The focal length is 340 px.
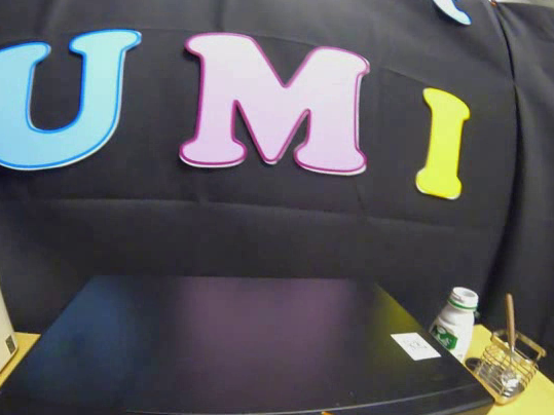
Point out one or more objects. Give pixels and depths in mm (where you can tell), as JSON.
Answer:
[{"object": "small wire basket", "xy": [505, 368]}, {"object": "green label", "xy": [447, 339]}, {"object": "black toaster oven", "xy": [225, 339], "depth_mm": 216}]

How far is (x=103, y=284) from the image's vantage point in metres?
0.295

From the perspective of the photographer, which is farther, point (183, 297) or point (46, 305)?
point (46, 305)

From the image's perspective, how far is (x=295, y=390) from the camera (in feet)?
0.538

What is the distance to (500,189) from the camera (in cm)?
84.0

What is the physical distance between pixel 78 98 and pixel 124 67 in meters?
0.103

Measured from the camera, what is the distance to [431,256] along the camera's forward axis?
2.555ft

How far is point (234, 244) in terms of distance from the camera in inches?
24.51

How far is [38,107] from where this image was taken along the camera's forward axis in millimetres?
474

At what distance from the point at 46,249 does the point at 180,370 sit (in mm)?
498

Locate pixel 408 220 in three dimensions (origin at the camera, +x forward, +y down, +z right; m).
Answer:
(0.738, 0.021, 0.303)

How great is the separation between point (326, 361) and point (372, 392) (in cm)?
4.3

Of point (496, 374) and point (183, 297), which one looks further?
point (496, 374)

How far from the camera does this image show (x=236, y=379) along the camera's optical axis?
17.0 centimetres

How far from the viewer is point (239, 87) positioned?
588 millimetres

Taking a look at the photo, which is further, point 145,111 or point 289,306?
point 145,111

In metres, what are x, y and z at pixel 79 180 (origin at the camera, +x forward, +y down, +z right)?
(0.521, -0.072, -0.339)

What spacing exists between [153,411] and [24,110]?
0.614 meters
